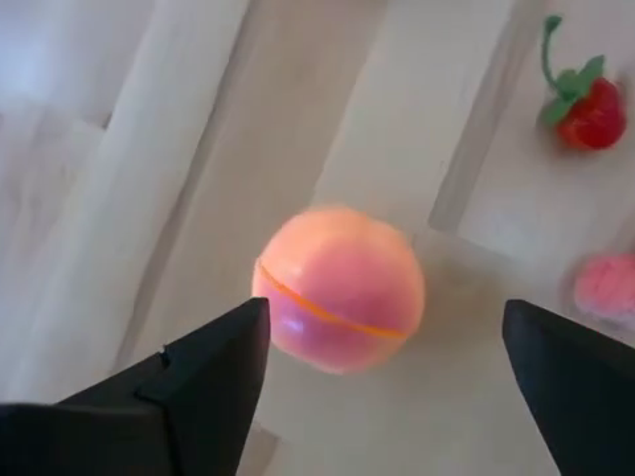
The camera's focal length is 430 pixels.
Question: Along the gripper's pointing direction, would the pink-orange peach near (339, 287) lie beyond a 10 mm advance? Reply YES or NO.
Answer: YES.

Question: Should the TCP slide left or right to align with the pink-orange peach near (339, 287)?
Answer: Left.

